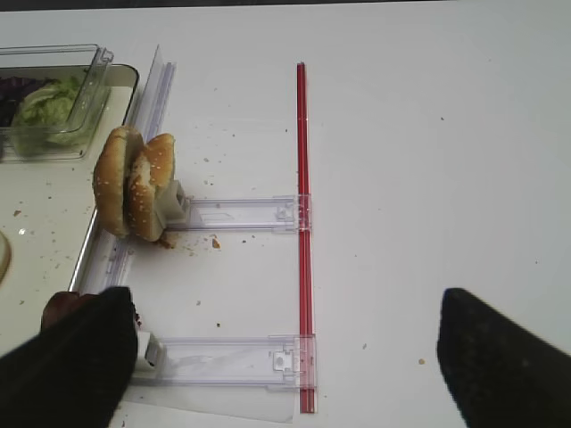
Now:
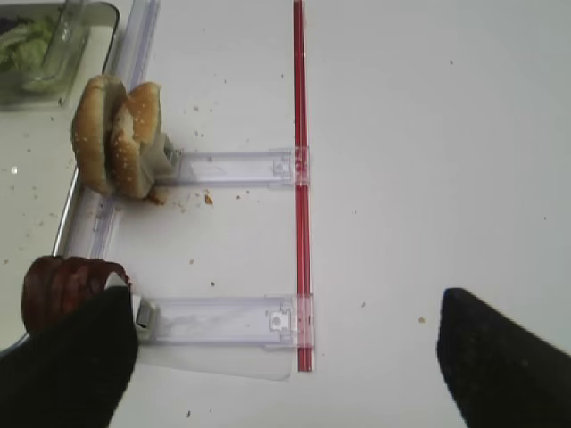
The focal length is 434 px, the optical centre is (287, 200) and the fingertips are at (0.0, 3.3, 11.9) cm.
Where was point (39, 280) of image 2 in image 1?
[56, 312]
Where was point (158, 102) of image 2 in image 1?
[173, 152]
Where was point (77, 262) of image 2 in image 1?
[90, 297]
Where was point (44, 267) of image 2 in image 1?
[61, 301]
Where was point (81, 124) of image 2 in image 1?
[103, 169]
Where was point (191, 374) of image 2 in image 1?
[195, 414]
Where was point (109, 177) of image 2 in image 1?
[125, 220]
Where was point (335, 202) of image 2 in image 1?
[336, 247]
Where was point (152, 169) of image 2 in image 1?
[164, 215]
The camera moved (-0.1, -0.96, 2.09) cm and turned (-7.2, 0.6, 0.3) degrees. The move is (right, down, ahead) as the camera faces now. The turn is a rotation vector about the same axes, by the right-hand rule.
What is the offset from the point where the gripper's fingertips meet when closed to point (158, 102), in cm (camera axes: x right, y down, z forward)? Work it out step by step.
In image 1: (173, 152)
Lens distortion: small
Without the rotation = (173, 152) rotated by (7.2, -0.6, -0.3) degrees = (165, 96)
Disparity in x = 165 - 158 = 7 px, too small to triangulate
Depth: about 32.4 cm
Right of the camera = (x - centre x) * depth / focal length = (158 - 287) * 32.4 / 434 = -9.6 cm
Down from the camera = (y - centre y) * depth / focal length = (102 - 200) * 32.4 / 434 = -7.3 cm
From the fingertips = (right, down, depth) - fingertips = (-9.6, -7.3, 32.4) - (0.0, 3.3, 11.9) = (-9.6, -10.6, 20.5) cm
Between the fingers? no
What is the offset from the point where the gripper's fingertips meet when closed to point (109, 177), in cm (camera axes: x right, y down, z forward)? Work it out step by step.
In image 1: (125, 220)
Lens distortion: small
Without the rotation = (125, 220) rotated by (7.2, -0.6, -0.3) degrees = (119, 166)
Disparity in y = 166 - 177 = -11 px
Pixels from centre = 166 - 200 = -34 px
Depth = (focal length * move down - pixels from centre * move ahead) / disparity = (434 * (-0.96) - (-34) * 2.09) / (-11) = (-416.64 - (-71.06)) / (-11) = -345.58 / (-11) = 31.4 cm
Right of the camera = (x - centre x) * depth / focal length = (109 - 287) * 31.4 / 434 = -12.9 cm
Down from the camera = (y - centre y) * depth / focal length = (177 - 200) * 31.4 / 434 = -1.7 cm
From the fingertips = (right, down, depth) - fingertips = (-12.9, -1.7, 31.4) - (0.0, 3.3, 11.9) = (-12.9, -5.0, 19.5) cm
Between the fingers? no
